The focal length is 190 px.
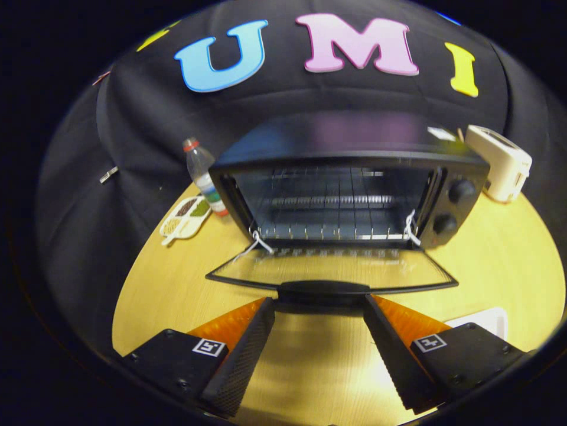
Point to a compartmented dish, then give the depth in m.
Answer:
(186, 219), 0.450 m

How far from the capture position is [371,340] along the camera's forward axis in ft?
0.592

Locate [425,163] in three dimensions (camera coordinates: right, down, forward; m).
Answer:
(0.139, -0.061, 0.150)

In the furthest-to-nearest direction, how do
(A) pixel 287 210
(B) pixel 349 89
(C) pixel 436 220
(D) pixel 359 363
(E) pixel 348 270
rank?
(B) pixel 349 89 → (A) pixel 287 210 → (E) pixel 348 270 → (C) pixel 436 220 → (D) pixel 359 363

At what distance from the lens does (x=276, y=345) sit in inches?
8.34

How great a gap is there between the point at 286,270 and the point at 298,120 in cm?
28.7

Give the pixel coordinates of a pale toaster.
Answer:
[499, 161]

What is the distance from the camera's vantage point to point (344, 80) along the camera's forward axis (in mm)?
415

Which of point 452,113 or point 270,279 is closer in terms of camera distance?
point 270,279

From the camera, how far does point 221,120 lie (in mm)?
552

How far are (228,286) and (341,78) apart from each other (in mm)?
647

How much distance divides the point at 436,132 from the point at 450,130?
0.499m

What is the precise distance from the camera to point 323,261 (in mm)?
295

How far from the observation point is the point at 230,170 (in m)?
0.210

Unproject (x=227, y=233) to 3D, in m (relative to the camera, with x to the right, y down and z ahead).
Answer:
(-0.119, 0.047, 0.392)

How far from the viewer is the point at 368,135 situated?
0.653ft

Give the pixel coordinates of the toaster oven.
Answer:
[349, 189]

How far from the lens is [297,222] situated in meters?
0.330

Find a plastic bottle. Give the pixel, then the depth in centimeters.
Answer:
(202,174), 32.1 centimeters

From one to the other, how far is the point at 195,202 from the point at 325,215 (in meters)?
0.362

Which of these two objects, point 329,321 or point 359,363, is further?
point 329,321

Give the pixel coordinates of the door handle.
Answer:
(323, 289)

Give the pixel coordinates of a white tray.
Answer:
(488, 319)
